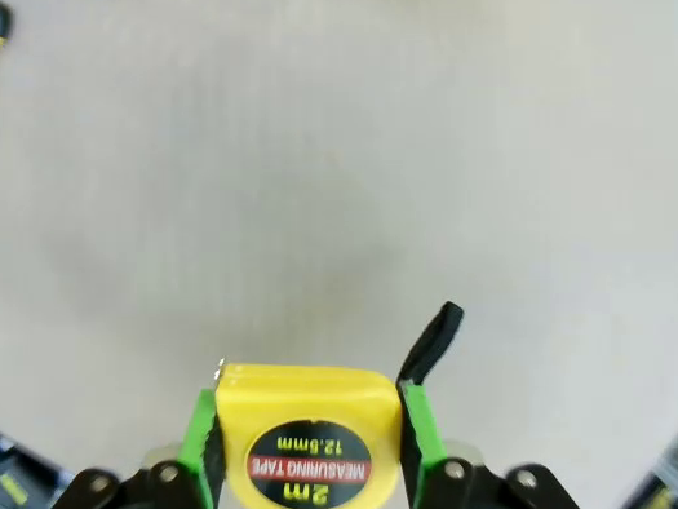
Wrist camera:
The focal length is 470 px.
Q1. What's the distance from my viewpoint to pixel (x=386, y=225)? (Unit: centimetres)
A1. about 24.5 cm

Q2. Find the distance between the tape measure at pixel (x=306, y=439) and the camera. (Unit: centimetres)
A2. about 12.0 cm

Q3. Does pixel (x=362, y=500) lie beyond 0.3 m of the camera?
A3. no

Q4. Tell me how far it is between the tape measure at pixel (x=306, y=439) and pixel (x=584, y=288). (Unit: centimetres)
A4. about 22.9 cm

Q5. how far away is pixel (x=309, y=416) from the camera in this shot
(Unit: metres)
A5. about 0.119 m

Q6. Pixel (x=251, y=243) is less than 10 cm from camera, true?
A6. no

